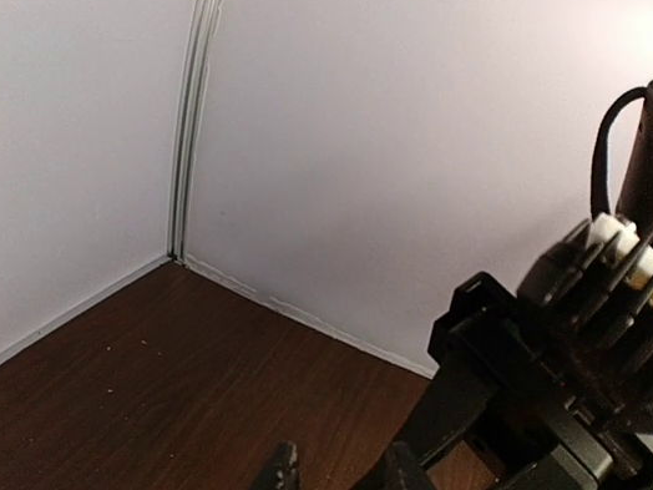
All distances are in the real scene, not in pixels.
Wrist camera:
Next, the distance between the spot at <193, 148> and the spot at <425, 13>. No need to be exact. 49 centimeters
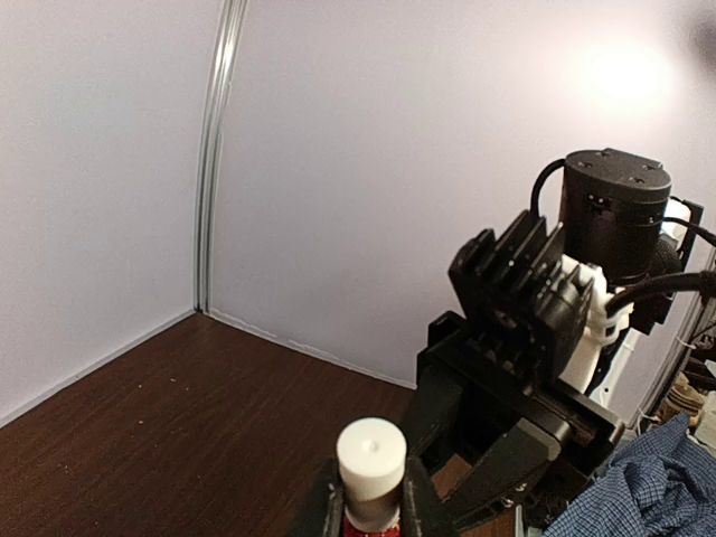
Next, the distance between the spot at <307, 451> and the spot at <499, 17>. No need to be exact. 75 centimeters
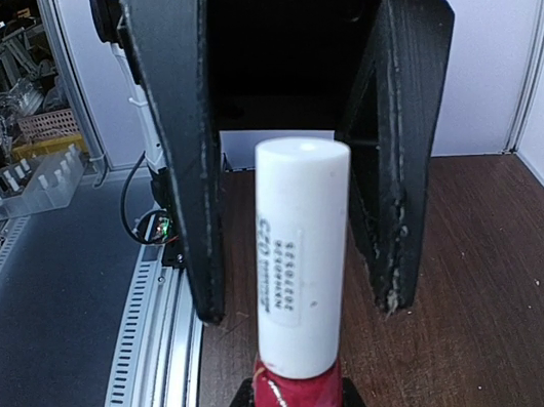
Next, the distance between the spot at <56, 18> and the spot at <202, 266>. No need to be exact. 72 centimeters
